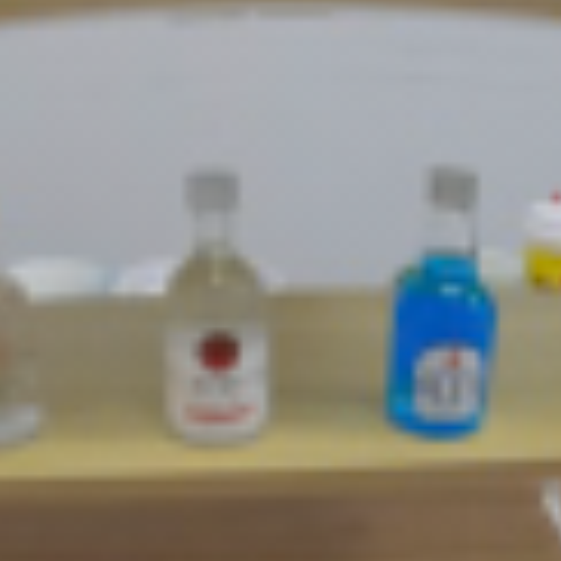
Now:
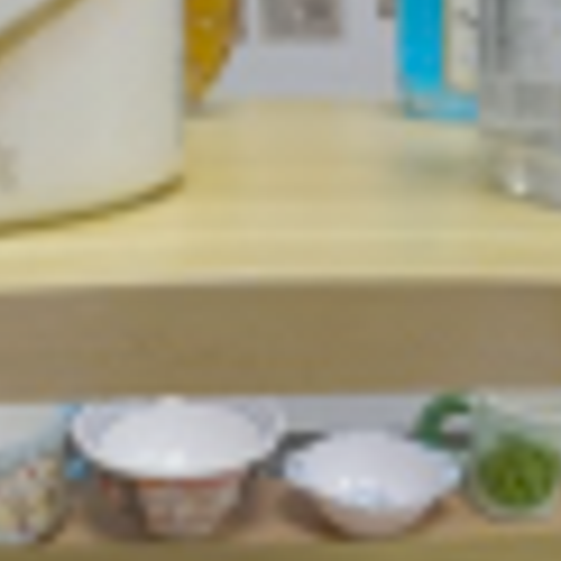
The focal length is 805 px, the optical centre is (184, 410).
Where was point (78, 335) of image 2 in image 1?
out of view
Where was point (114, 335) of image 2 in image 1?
out of view
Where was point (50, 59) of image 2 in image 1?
out of view
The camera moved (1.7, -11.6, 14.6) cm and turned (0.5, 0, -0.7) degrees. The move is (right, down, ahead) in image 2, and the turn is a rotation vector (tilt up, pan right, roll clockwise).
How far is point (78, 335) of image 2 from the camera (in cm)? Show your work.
Match in image 1: out of view, so can't triangulate
Estimated depth ≈ 6.7 cm
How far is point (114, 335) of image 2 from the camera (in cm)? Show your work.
Match in image 1: out of view, so can't triangulate
Estimated depth ≈ 6.7 cm
